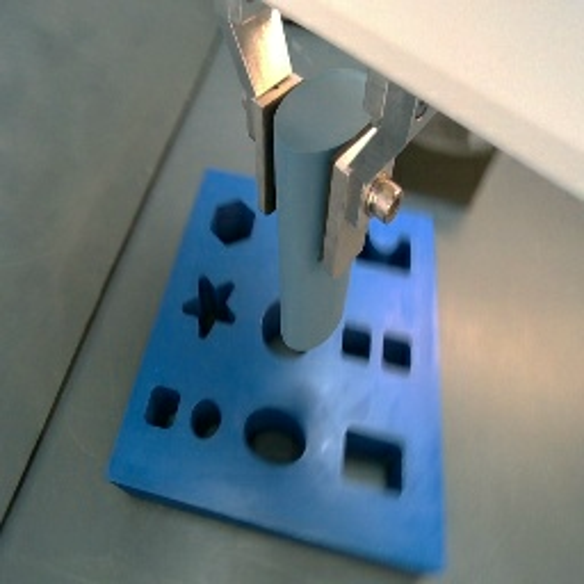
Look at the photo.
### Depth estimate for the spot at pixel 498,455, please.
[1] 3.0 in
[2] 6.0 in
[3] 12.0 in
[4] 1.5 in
3

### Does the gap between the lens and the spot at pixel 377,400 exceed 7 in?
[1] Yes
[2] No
1

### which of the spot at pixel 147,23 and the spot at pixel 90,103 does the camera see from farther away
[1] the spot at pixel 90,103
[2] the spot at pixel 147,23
2

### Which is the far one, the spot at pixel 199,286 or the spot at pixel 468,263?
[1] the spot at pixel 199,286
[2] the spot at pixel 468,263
2

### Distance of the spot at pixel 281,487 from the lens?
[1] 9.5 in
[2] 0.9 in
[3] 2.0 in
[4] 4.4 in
1

